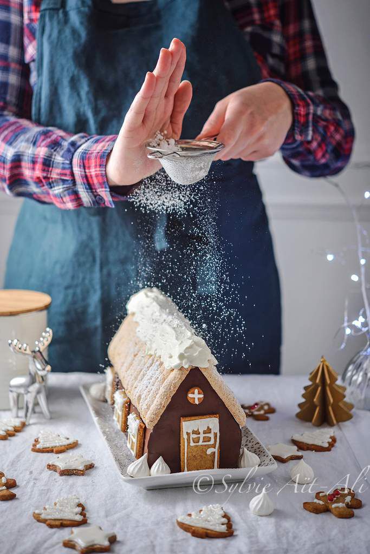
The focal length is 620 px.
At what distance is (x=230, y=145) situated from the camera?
849 mm

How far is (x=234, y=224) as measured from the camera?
2.56 ft

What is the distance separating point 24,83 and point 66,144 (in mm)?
231

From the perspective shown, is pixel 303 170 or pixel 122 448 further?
pixel 303 170

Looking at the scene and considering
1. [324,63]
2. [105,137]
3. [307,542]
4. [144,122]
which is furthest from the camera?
[324,63]

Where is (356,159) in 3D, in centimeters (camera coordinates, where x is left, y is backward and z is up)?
(-47, -168, 32)

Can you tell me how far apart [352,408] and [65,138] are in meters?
0.66

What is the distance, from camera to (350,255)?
1715 millimetres

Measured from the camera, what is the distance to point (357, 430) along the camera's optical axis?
97cm

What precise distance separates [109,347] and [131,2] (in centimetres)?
56

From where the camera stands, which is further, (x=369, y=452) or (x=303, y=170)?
(x=303, y=170)

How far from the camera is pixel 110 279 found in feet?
3.52

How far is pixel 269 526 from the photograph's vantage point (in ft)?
2.29

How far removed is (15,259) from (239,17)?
634 millimetres

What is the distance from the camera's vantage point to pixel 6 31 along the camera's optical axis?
1098 mm

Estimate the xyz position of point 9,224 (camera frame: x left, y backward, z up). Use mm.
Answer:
(488, -1712, 147)

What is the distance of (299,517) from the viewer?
0.72 meters

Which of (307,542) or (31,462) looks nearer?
(307,542)

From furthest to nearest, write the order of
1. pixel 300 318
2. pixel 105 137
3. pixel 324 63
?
pixel 300 318
pixel 324 63
pixel 105 137

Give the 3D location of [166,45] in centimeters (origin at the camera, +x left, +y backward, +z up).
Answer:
(3, -93, 35)

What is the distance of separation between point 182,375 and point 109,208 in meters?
0.39

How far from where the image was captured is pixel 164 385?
784mm

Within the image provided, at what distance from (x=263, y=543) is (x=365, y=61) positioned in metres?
1.31
